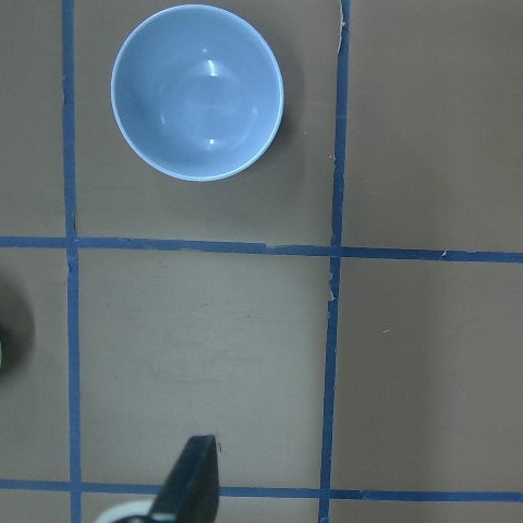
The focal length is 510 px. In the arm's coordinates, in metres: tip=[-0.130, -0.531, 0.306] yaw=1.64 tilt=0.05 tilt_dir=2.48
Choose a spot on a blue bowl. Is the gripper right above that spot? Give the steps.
Blue bowl: at (198, 95)
Going straight down, the gripper lands at: (332, 300)
Gap right in the image ≈ -0.113 m
Gap up in the image ≈ 0.187 m
Image right, in the arm's axes = (cos(yaw), sin(yaw)) = (cos(1.64), sin(1.64)) = (-0.069, 0.998)
Image up, in the arm's axes = (-sin(yaw), cos(yaw)) = (-0.998, -0.069)
Move = gap right × image right + gap up × image up = -0.113 × (-0.069, 0.998) + 0.187 × (-0.998, -0.069) = (-0.179, -0.126) m
New position = tip + move = (-0.130, -0.531) + (-0.179, -0.126) = (-0.309, -0.657) m
Length of the move = √((-0.179)² + (-0.126)²) = 0.219 m
Lined up (within 0.02 m)? 0.219 ≥ 0.02, so no
